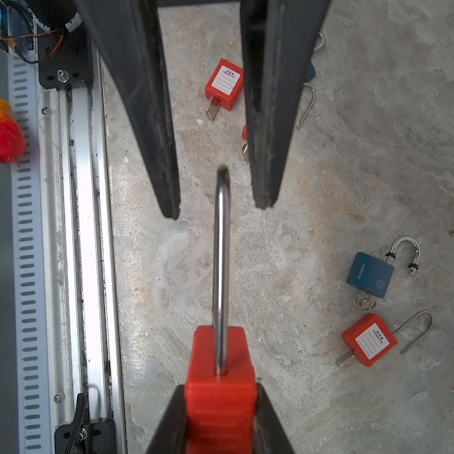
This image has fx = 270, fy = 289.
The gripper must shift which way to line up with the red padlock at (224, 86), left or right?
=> right
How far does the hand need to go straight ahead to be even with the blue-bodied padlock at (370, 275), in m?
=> 0.21 m ahead.
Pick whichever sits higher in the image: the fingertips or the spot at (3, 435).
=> In the image, the fingertips appear higher than the spot at (3, 435).
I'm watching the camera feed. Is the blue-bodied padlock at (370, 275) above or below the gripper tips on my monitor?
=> The blue-bodied padlock at (370, 275) appears above the gripper tips in the frame.
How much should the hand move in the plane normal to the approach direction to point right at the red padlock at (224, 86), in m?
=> To center the red padlock at (224, 86) on the tool axis, the gripper moves 0.02 m to the right and 0.11 m up.
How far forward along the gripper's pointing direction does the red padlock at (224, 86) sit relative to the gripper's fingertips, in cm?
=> Roughly 34 cm ahead of the tips.
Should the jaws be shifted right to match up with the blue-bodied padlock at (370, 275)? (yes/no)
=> yes
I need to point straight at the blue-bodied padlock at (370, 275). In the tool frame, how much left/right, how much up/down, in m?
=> It's 0.19 m to the right and 0.08 m down in the gripper's frame.
